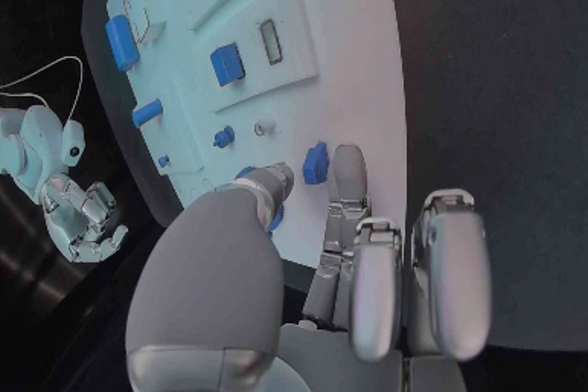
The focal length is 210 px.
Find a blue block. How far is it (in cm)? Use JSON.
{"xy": [227, 61], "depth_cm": 12.9}
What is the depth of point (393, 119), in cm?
11.5
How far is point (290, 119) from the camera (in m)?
0.15
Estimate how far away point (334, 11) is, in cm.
9.8
